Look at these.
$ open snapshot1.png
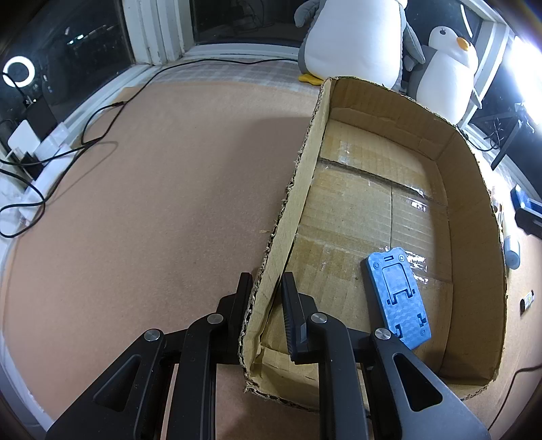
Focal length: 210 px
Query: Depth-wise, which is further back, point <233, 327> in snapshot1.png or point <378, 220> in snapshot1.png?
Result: point <378, 220> in snapshot1.png
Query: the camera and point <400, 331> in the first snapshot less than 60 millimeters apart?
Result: no
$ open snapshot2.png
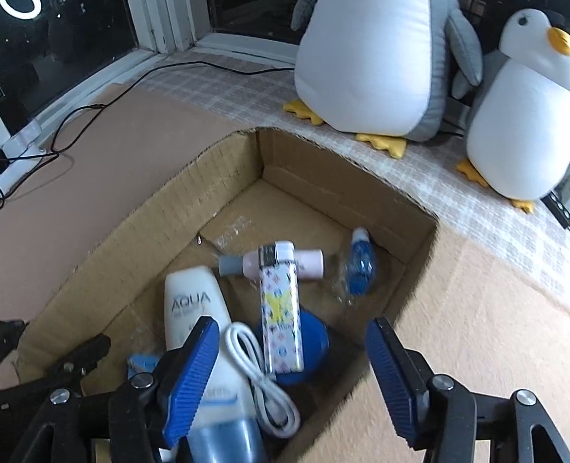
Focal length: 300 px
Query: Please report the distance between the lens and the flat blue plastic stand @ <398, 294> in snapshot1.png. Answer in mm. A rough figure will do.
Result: 117
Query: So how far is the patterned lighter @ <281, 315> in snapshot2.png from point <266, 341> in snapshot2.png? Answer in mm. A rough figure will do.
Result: 18
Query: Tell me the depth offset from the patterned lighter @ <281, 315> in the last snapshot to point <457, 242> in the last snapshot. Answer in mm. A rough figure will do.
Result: 62
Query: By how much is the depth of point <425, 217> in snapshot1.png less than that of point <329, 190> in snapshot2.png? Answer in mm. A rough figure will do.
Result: 78
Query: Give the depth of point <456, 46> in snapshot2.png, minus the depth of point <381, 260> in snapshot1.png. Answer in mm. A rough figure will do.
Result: 82
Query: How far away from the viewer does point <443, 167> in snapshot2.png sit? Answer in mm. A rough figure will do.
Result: 295
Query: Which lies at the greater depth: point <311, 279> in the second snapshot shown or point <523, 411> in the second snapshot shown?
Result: point <311, 279> in the second snapshot shown
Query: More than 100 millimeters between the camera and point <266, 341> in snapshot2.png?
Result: yes
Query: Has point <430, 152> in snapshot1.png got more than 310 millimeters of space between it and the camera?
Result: no
